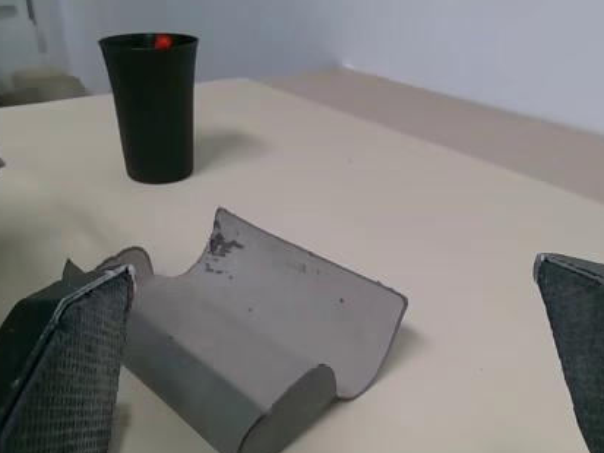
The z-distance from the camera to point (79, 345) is 74 millimeters.
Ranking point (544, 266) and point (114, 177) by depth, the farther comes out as point (114, 177).
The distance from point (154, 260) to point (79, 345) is 308 millimeters.
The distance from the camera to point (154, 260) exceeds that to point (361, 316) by 75 millimeters.
